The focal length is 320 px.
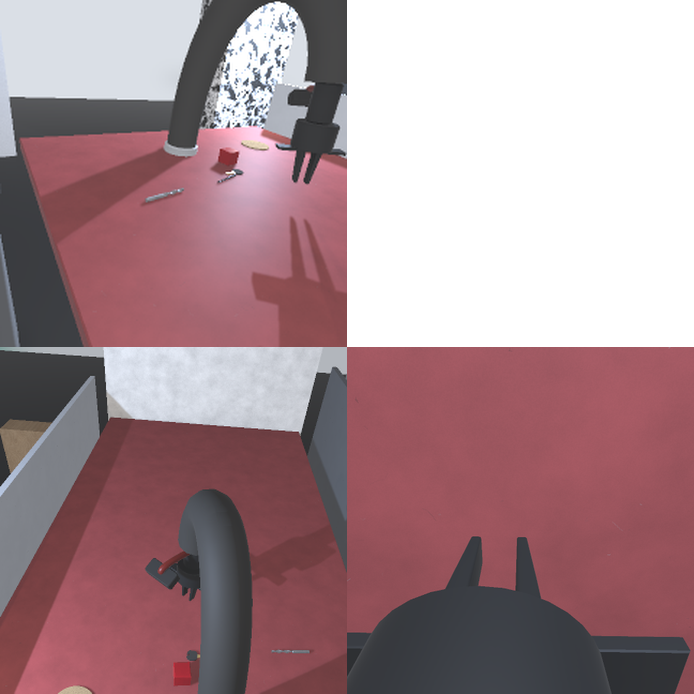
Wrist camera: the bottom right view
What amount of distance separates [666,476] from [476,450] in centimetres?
11.2

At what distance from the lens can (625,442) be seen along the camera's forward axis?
17.5cm

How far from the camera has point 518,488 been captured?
0.607 feet

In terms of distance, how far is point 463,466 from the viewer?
0.581 feet

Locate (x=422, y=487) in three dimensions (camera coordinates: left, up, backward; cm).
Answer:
(5.7, 1.9, -18.2)

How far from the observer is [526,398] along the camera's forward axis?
16.2 cm

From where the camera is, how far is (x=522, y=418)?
0.167 meters

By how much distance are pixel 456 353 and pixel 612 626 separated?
0.689ft

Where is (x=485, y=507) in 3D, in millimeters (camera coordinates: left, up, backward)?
(21, 8, -189)

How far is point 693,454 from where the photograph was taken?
180mm

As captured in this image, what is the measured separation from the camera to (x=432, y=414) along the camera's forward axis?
16.3 cm

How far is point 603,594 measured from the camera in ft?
0.739

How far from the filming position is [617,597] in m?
0.227

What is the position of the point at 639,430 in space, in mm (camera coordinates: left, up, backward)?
(-65, 49, -172)
